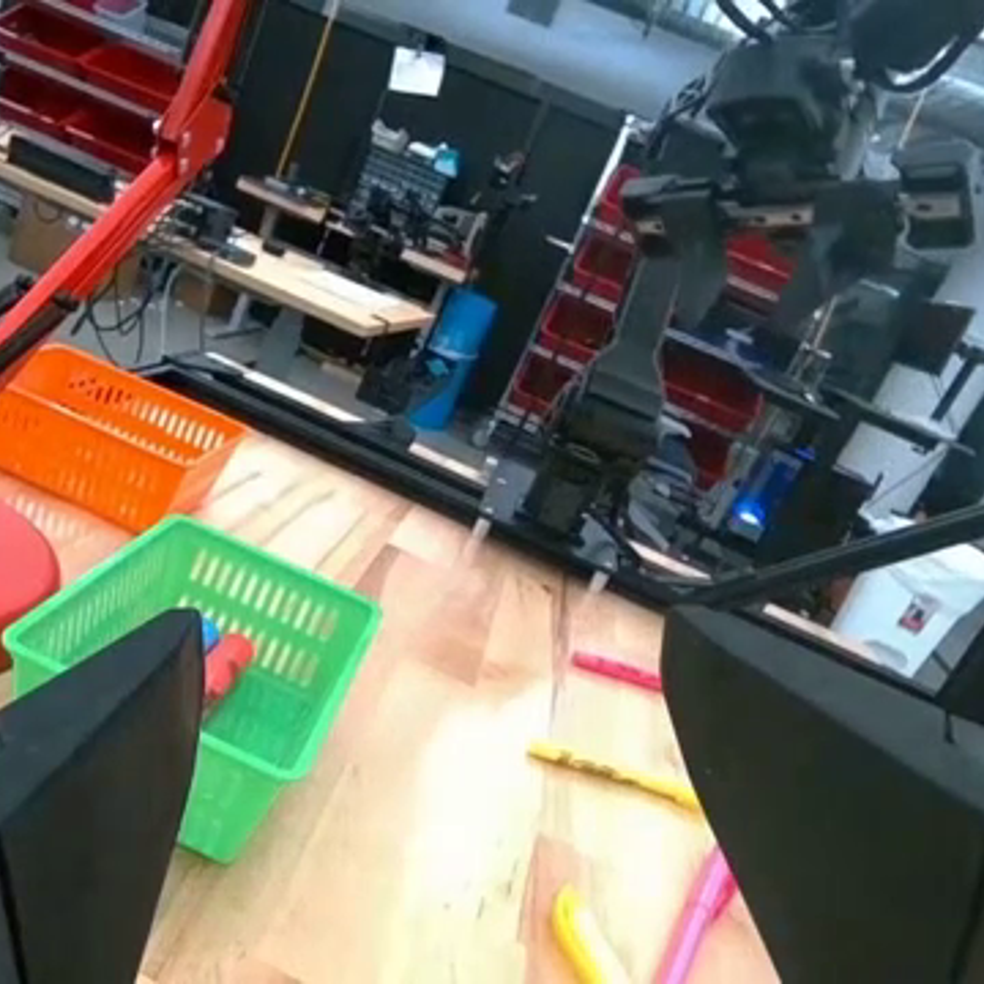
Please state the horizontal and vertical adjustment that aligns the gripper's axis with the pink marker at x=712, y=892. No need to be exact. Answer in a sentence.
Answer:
The alignment correction needed for the pink marker at x=712, y=892 in the gripper's frame is 151 mm right and 256 mm down.
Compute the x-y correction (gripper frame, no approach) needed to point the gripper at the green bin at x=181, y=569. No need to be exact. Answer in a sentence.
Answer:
To center the green bin at x=181, y=569 on the tool axis, the gripper moves 100 mm left and 126 mm down.
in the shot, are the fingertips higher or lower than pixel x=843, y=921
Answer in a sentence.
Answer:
The fingertips are higher in the shot.
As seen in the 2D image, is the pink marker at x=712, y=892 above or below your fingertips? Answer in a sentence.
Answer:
In the 2D image, the pink marker at x=712, y=892 is below the fingertips.
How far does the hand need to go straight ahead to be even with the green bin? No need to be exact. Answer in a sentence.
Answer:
The along-axis distance from the fingertips to the green bin works out to 303 mm.
